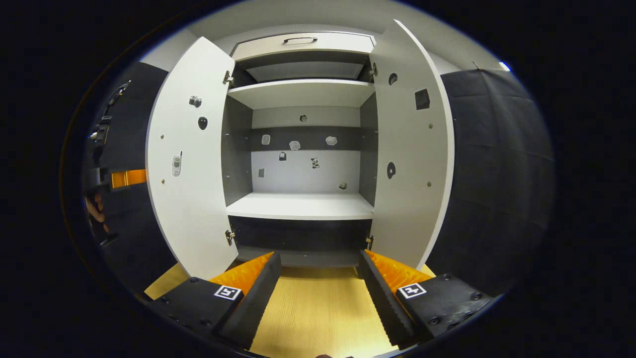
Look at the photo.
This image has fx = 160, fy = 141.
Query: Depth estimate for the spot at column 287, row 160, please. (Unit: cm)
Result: 69.3 cm
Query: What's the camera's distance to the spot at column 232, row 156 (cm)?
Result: 51.0 cm
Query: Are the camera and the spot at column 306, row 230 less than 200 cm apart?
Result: yes
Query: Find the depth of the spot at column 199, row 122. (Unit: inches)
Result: 11.4 in
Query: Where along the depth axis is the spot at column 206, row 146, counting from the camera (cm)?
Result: 34.2 cm
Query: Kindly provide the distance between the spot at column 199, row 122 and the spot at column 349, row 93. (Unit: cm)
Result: 49.9 cm
